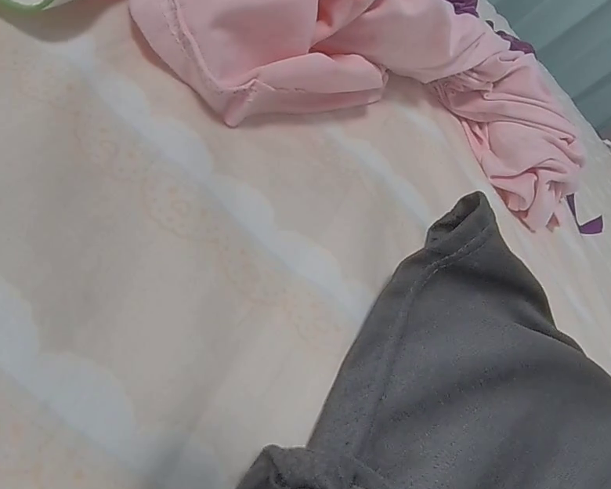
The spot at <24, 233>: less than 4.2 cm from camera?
No.
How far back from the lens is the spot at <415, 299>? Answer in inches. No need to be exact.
6 in.
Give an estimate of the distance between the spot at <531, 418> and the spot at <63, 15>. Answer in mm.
253 mm.
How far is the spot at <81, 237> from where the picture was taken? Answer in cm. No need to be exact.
10 cm.
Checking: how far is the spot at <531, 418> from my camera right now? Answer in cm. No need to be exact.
16 cm.
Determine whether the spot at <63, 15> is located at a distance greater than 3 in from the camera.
Yes.
